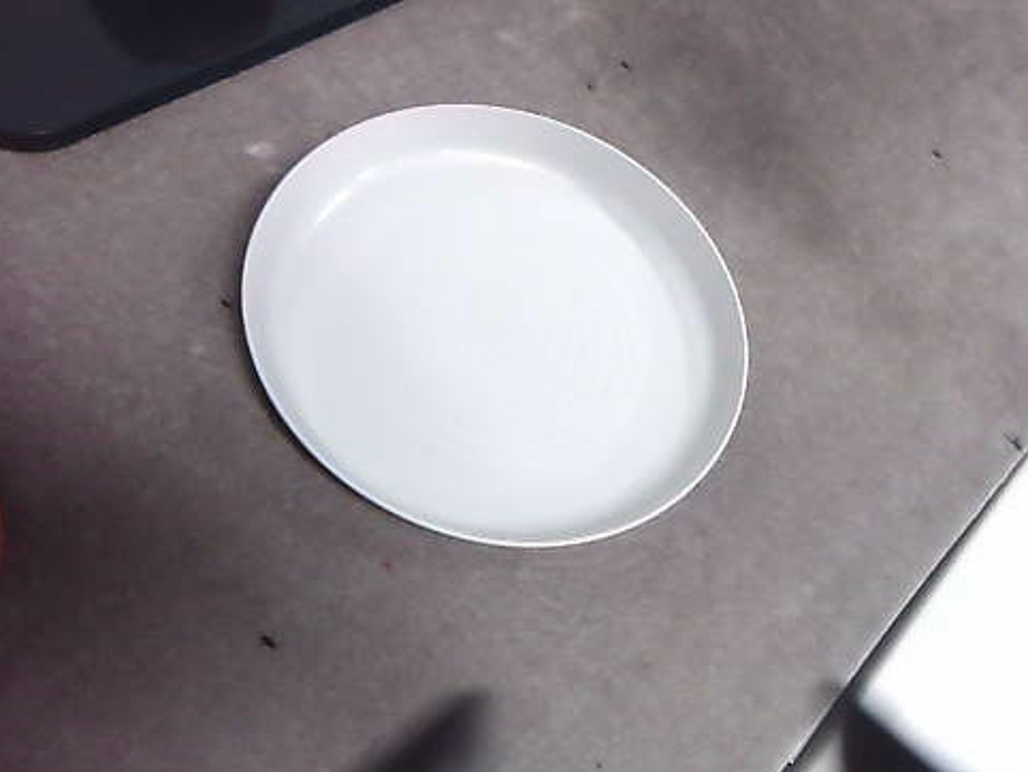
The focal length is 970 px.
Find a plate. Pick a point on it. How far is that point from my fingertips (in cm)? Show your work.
Where the fingertips would meet: pixel (665, 711), depth ≈ 12.3 cm
Plate: pixel (493, 318), depth ≈ 37.1 cm
Forward = object depth - fingertip depth = 37.1 - 12.3 = 24.8 cm
Right of the fingertips ≈ -6.4 cm
Down from the fingertips ≈ -9.1 cm
Distance = √(forward² + right² + down²) = √(24.8² + (-6.4)² + (-9.1)²) = 27.2 cm
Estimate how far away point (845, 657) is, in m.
0.371
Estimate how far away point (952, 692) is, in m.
0.379
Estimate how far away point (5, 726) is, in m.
0.273
